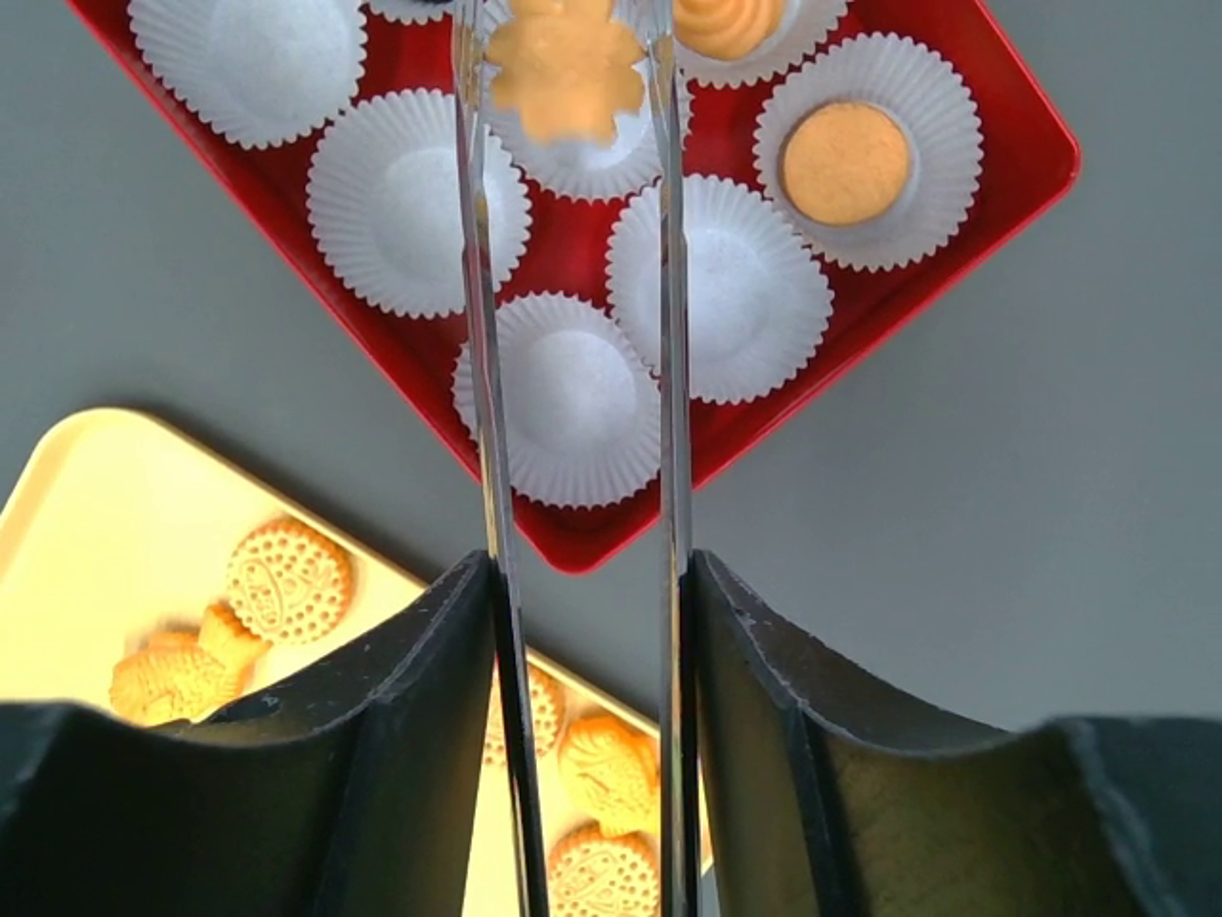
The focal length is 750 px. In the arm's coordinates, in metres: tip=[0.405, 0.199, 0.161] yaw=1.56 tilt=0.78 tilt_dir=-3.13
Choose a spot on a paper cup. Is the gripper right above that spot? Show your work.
Paper cup: at (888, 71)
Going straight down, the gripper lands at: (601, 492)
Offset right in the picture ≈ 0.093 m
Offset up in the picture ≈ 0.139 m
Picture right, in the arm's axes = (cos(yaw), sin(yaw)) = (cos(1.56), sin(1.56)) = (0.011, 1.000)
Picture up, in the arm's axes = (-sin(yaw), cos(yaw)) = (-1.000, 0.011)
Move = offset right × picture right + offset up × picture up = 0.093 × (0.011, 1.000) + 0.139 × (-1.000, 0.011) = (-0.138, 0.095) m
Target = tip + move = (0.405, 0.199) + (-0.138, 0.095) = (0.267, 0.294) m
Distance to move = √((-0.138)² + 0.095²) = 0.168 m
Lined up (within 0.02 m)? 0.168 ≥ 0.02, so no
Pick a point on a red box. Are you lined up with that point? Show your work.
Red box: at (1033, 157)
Going straight down, the gripper lands at: (601, 492)
Offset right in the picture ≈ 0.130 m
Offset up in the picture ≈ 0.105 m
Picture right, in the arm's axes = (cos(yaw), sin(yaw)) = (cos(1.56), sin(1.56)) = (0.011, 1.000)
Picture up, in the arm's axes = (-sin(yaw), cos(yaw)) = (-1.000, 0.011)
Move = offset right × picture right + offset up × picture up = 0.130 × (0.011, 1.000) + 0.105 × (-1.000, 0.011) = (-0.104, 0.131) m
Target = tip + move = (0.405, 0.199) + (-0.104, 0.131) = (0.301, 0.330) m
Distance to move = √((-0.104)² + 0.131²) = 0.167 m
Lined up (within 0.02 m)? 0.167 ≥ 0.02, so no
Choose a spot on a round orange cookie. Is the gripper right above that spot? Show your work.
Round orange cookie: at (846, 161)
Going straight down, the gripper lands at: (601, 492)
Offset right in the picture ≈ 0.084 m
Offset up in the picture ≈ 0.115 m
Picture right, in the arm's axes = (cos(yaw), sin(yaw)) = (cos(1.56), sin(1.56)) = (0.011, 1.000)
Picture up, in the arm's axes = (-sin(yaw), cos(yaw)) = (-1.000, 0.011)
Move = offset right × picture right + offset up × picture up = 0.084 × (0.011, 1.000) + 0.115 × (-1.000, 0.011) = (-0.114, 0.085) m
Target = tip + move = (0.405, 0.199) + (-0.114, 0.085) = (0.291, 0.284) m
Distance to move = √((-0.114)² + 0.085²) = 0.142 m
Lined up (within 0.02 m)? 0.142 ≥ 0.02, so no
